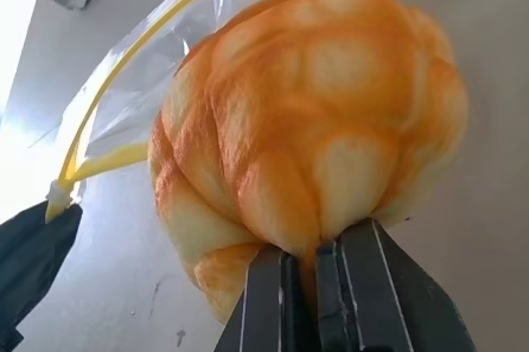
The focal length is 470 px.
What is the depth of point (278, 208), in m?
0.076
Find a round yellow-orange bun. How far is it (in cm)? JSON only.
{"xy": [310, 121], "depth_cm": 7.6}
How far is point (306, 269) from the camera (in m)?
0.078
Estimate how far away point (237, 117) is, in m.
0.081
